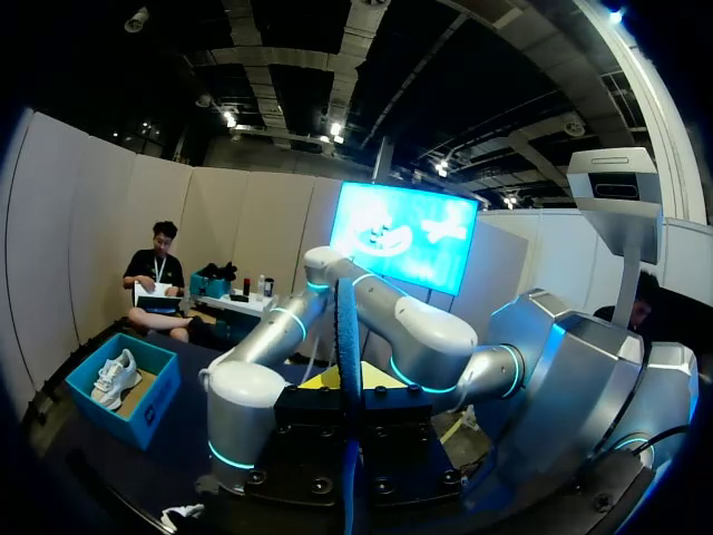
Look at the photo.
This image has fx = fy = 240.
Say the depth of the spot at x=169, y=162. 5.9 ft
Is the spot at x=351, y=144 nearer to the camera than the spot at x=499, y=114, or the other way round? The spot at x=499, y=114
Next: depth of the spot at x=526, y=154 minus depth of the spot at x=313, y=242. 5.6 ft
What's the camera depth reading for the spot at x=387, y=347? 7.7 ft
